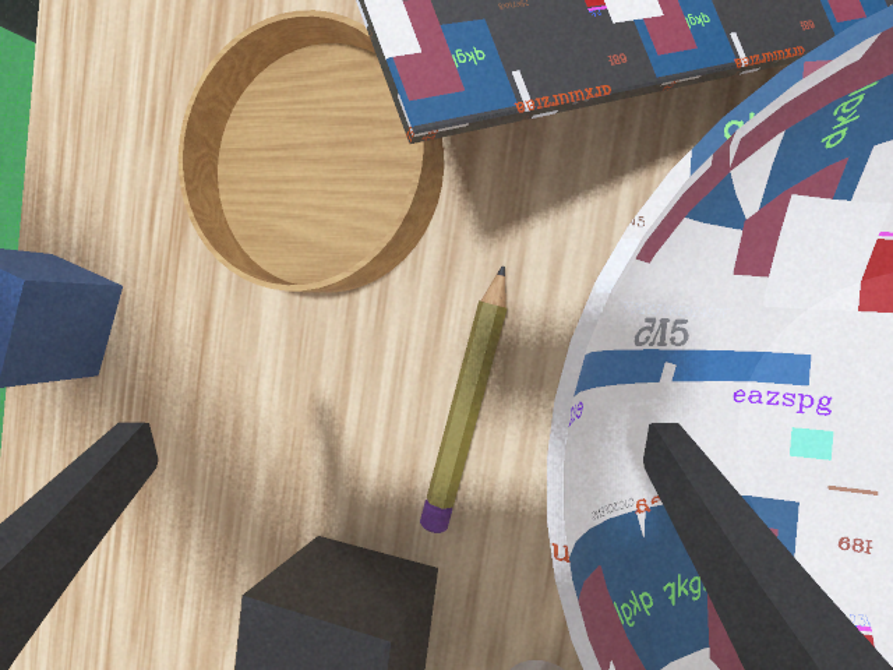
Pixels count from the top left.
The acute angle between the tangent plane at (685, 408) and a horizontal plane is 41 deg.
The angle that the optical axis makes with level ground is 74 deg.
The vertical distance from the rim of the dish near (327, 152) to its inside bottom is 19 mm.
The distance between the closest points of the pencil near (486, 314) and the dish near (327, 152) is 32 mm.
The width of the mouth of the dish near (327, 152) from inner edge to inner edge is 90 mm.
